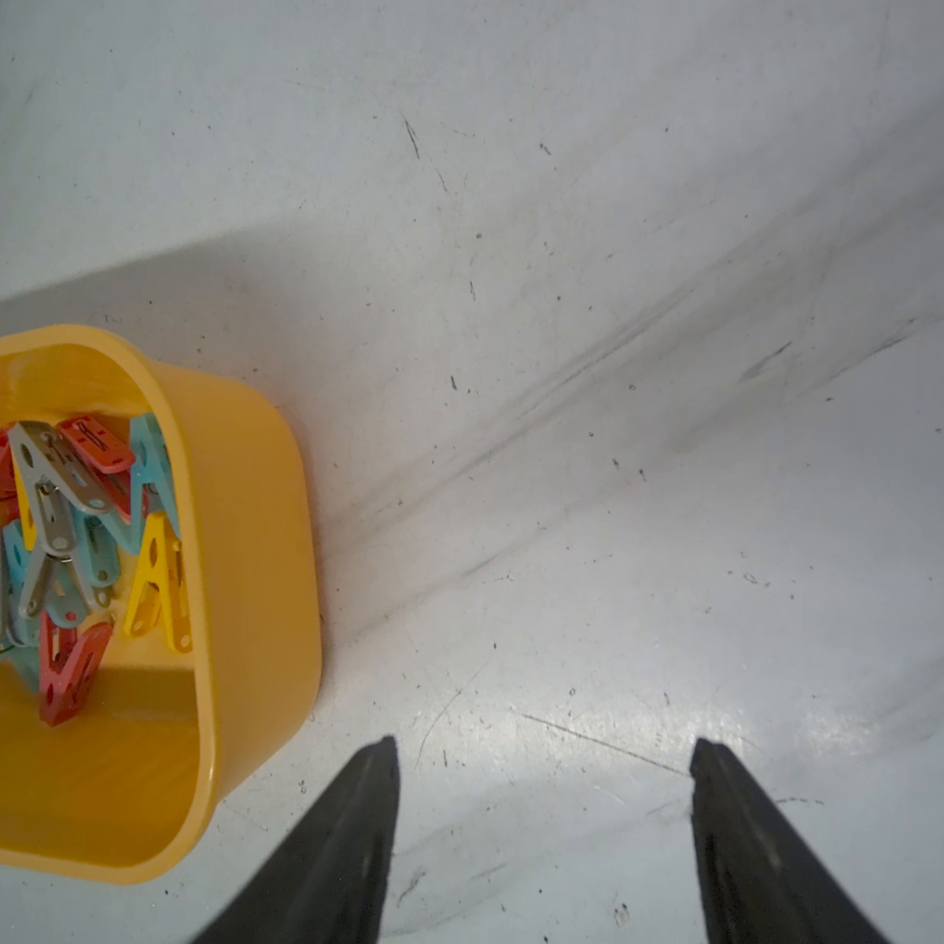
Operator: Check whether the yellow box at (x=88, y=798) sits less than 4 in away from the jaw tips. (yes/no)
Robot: no
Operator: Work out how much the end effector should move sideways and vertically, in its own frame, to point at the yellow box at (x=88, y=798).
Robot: 7.1 in left and 4.4 in down
